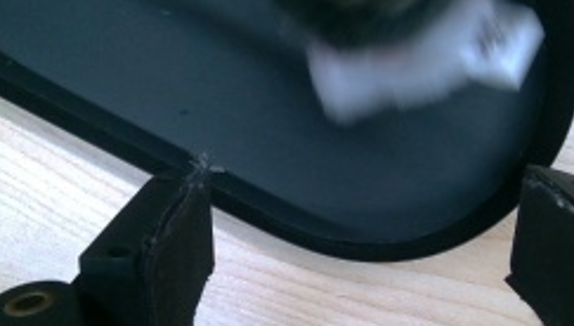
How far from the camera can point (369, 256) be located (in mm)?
212

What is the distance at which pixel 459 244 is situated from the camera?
208mm

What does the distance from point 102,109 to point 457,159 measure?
0.15 m

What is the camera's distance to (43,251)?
23.0cm

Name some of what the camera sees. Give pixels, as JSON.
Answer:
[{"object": "white tag", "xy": [412, 41]}]

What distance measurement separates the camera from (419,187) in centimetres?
21.8

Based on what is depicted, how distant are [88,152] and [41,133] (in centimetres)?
2.2

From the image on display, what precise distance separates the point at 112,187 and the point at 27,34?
0.07 meters

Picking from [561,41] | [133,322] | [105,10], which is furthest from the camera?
[105,10]

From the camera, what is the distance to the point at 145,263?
0.230ft

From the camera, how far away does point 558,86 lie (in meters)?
0.20

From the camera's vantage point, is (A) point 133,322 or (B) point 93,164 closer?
(A) point 133,322

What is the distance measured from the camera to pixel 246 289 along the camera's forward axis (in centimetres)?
22.5

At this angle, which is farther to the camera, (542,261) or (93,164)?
(93,164)

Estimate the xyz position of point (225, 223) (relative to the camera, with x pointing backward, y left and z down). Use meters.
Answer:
(-0.225, 0.026, 0.026)

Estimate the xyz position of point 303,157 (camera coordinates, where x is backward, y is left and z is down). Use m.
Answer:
(-0.220, -0.008, -0.002)

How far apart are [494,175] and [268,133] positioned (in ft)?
0.33

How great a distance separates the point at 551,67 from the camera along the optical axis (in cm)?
20.8
